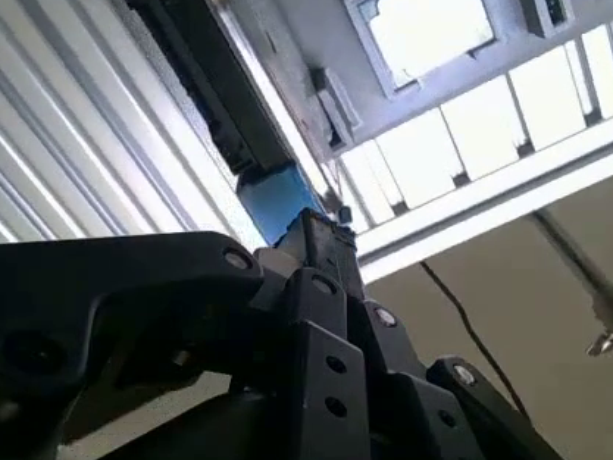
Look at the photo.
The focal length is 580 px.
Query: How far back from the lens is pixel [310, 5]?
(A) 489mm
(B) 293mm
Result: B
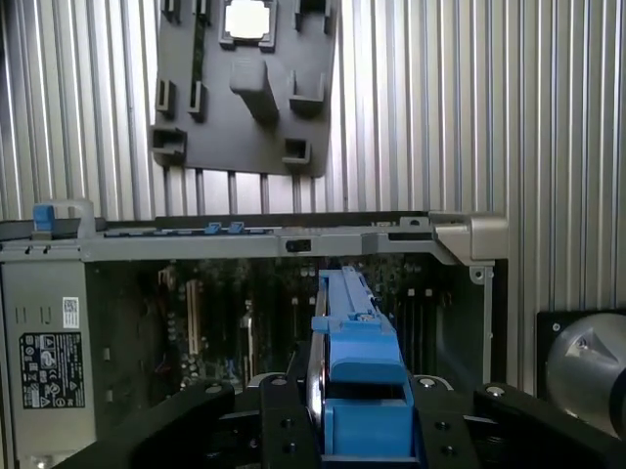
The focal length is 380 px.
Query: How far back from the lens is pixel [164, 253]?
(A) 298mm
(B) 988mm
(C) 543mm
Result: A
